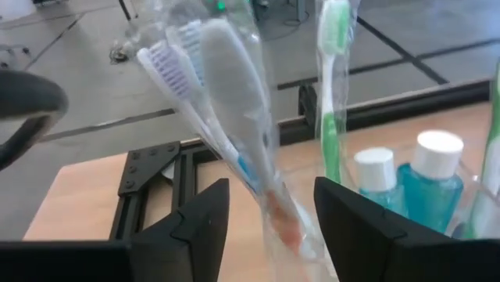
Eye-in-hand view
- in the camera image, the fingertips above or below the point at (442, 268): Above
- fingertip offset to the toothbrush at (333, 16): Right: 3.5 centimetres, up: 7.4 centimetres and forward: 5.9 centimetres
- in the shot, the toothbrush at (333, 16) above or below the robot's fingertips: Above
